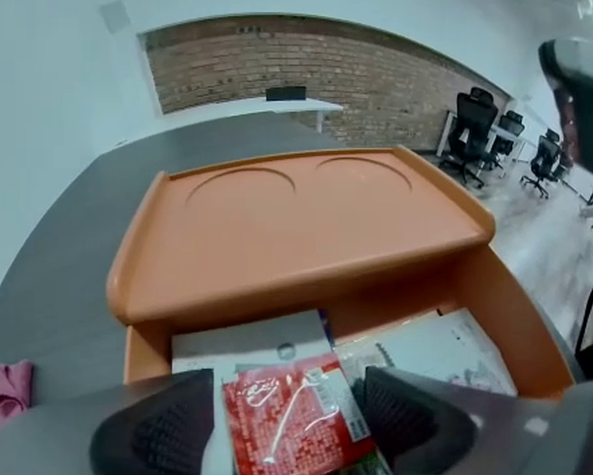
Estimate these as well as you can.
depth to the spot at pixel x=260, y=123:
641 mm
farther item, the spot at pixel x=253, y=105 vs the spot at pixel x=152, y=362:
the spot at pixel x=253, y=105
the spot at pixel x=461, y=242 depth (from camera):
112 mm
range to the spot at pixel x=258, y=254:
101 mm
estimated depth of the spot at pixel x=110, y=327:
131 mm
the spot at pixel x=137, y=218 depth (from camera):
109 mm
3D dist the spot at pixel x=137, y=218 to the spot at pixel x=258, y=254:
83 mm
